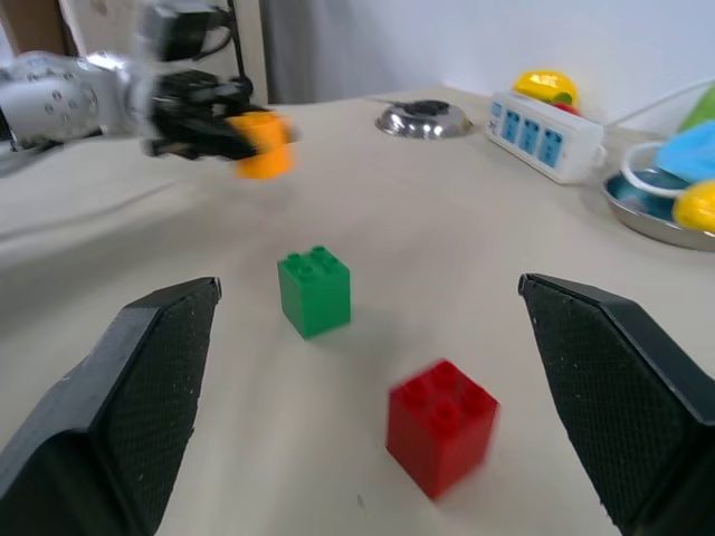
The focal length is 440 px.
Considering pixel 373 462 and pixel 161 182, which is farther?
pixel 161 182

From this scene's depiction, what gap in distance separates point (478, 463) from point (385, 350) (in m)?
0.083

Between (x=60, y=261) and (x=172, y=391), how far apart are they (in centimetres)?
32.4

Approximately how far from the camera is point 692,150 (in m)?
0.426

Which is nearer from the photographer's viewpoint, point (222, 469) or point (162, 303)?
point (162, 303)

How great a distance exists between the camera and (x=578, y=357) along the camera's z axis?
0.262 ft

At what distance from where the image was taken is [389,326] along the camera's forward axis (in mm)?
268

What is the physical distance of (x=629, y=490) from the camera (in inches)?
2.59

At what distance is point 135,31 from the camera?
0.325 meters

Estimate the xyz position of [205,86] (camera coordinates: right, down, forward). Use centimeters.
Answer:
(-10.9, -13.2, 32.8)

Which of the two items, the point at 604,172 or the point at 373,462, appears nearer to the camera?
the point at 373,462

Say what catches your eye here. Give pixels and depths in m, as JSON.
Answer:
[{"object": "red cube", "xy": [442, 424], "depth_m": 0.158}]

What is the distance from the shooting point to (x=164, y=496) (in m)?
0.070

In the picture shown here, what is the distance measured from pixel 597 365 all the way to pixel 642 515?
0.87 inches

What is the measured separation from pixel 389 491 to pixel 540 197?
1.100ft

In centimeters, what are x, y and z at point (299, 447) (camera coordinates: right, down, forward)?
(-2.3, 8.2, 19.8)

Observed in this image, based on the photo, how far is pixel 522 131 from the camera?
502 millimetres

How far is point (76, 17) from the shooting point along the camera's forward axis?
37.90 inches
